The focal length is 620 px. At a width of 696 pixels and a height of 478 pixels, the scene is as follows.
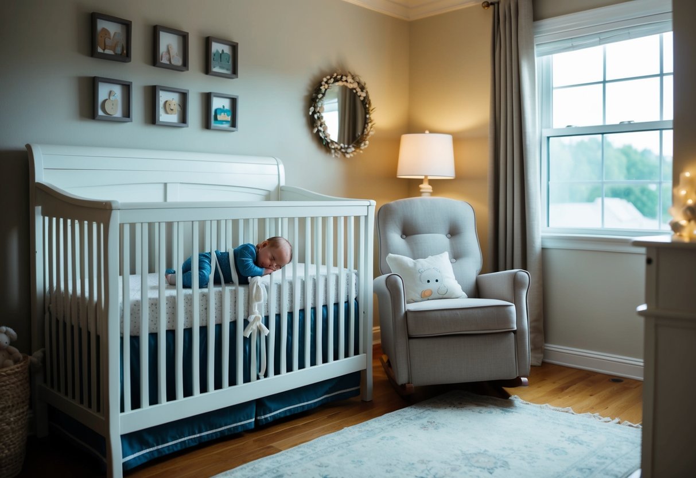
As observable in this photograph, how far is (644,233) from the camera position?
3.24 m

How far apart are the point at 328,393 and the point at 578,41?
2.34m

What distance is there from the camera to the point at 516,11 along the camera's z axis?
352cm

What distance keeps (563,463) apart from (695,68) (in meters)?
1.38

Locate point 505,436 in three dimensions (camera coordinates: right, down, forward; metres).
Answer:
(0.62, 0.78, 2.42)

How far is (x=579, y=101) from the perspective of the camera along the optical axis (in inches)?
138

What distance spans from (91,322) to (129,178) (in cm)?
79

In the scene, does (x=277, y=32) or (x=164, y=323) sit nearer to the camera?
(x=164, y=323)

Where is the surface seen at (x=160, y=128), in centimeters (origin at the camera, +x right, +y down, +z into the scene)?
(-88, -52, 288)

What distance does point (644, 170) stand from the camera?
3.25 m

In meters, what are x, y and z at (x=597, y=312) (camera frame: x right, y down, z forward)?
(1.38, 0.41, 3.41)

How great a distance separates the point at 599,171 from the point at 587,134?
222 mm

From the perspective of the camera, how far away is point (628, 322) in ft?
10.8

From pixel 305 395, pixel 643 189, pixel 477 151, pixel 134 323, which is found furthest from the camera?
pixel 477 151

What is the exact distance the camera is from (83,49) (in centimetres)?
260

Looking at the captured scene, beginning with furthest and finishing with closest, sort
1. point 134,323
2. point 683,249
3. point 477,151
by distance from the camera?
1. point 477,151
2. point 134,323
3. point 683,249

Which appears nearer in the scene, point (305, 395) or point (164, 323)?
point (164, 323)

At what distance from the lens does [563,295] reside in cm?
354

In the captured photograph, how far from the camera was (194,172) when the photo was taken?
9.53ft

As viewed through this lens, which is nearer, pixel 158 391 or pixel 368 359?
pixel 158 391

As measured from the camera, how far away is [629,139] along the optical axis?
131 inches

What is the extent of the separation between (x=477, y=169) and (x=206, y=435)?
2.36m

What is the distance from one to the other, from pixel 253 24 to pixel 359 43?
2.78ft
